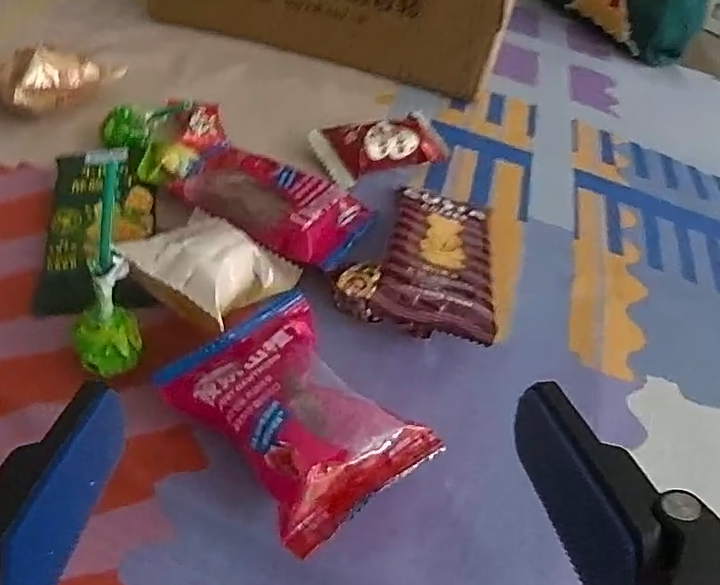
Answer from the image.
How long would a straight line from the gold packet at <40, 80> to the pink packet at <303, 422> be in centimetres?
approximately 21.2 cm

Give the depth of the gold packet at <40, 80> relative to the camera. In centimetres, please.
approximately 23.4 cm

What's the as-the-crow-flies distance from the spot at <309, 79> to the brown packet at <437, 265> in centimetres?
approximately 16.7 cm

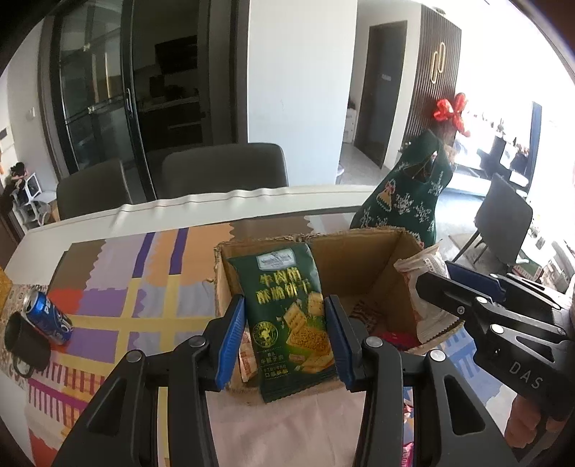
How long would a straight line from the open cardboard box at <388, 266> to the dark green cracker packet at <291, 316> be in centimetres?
approximately 24.1 cm

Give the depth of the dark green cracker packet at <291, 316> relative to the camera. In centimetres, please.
approximately 10.7 cm

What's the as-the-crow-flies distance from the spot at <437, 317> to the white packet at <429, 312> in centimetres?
approximately 0.7 cm

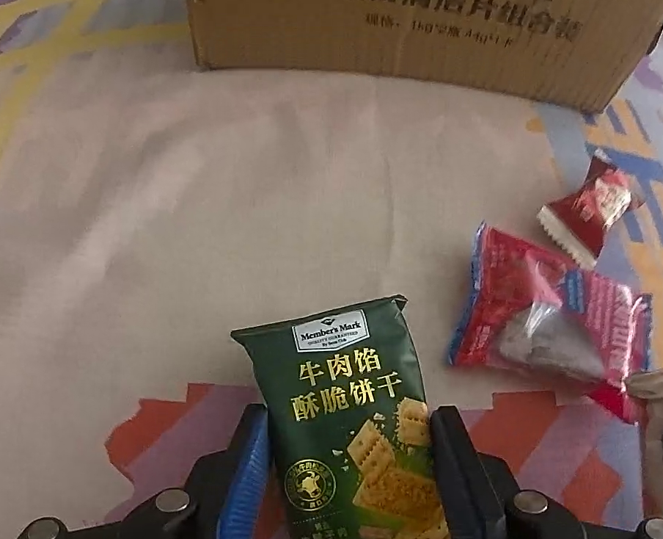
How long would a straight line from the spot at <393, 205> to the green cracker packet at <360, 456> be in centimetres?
approximately 10.2 cm

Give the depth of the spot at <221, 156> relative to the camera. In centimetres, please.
approximately 18.6 cm

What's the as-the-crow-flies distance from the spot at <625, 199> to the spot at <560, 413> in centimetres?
approximately 10.2 cm

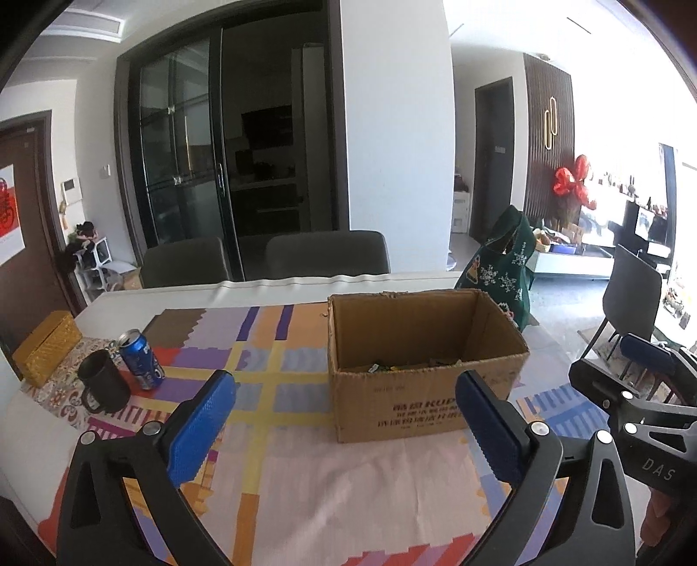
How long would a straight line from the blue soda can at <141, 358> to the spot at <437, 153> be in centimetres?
approximately 151.5 cm

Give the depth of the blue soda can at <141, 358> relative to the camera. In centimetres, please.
approximately 36.0 cm

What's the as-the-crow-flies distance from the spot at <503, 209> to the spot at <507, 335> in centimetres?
approximately 313.2 cm

